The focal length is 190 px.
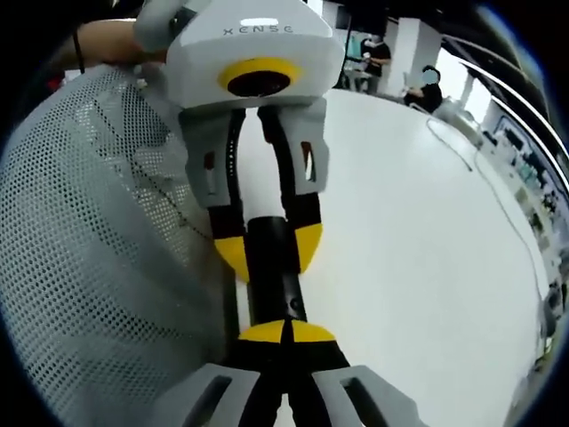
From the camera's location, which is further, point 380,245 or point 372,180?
point 372,180

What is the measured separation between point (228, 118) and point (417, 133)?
55.1 centimetres

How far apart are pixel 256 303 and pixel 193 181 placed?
102 millimetres

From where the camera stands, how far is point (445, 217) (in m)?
0.213

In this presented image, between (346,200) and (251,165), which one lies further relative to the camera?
(251,165)

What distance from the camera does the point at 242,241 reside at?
0.134 metres

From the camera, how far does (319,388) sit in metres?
0.044

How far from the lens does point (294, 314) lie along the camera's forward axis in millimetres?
135

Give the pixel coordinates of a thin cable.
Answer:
(470,169)

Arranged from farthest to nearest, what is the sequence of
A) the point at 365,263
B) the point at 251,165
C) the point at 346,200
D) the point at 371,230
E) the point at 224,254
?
the point at 251,165 → the point at 346,200 → the point at 371,230 → the point at 365,263 → the point at 224,254

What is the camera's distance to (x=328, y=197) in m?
0.214

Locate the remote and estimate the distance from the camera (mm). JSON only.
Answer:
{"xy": [276, 285], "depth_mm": 145}

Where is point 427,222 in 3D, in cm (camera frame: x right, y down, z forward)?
(19.4, -0.9, 20.4)

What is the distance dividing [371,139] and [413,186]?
13.7 cm

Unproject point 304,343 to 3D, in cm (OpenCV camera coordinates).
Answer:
(0.9, 5.4, 7.7)

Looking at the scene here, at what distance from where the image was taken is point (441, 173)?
0.933 feet

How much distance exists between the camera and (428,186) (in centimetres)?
25.0

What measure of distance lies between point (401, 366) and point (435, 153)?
477mm

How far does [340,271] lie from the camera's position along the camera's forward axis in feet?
0.539
